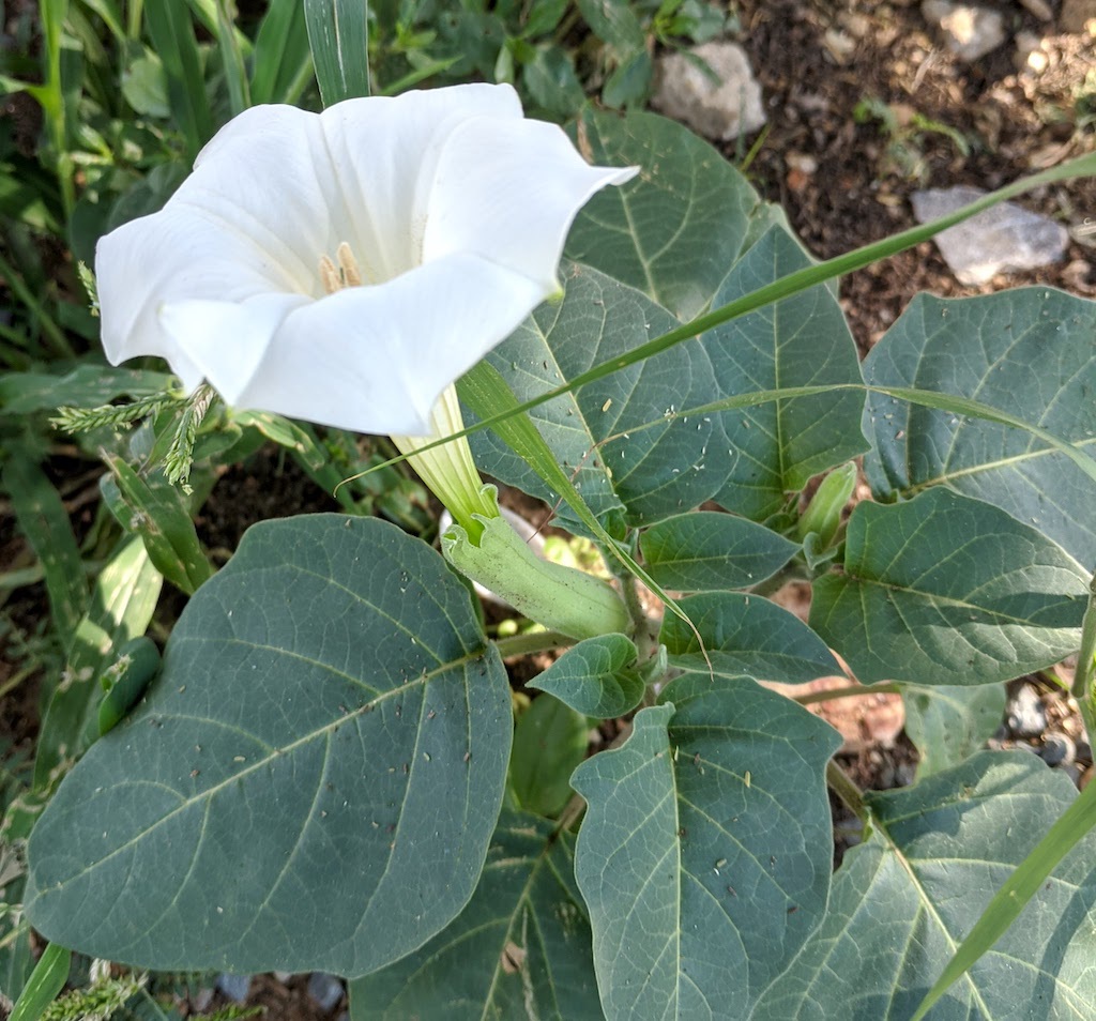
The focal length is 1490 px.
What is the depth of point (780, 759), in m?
0.429
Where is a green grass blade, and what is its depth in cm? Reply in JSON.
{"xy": [546, 465], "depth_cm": 37.8}
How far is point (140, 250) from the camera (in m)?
0.353
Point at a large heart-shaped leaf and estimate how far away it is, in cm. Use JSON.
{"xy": [290, 768], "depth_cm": 43.3}
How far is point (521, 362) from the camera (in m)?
0.473
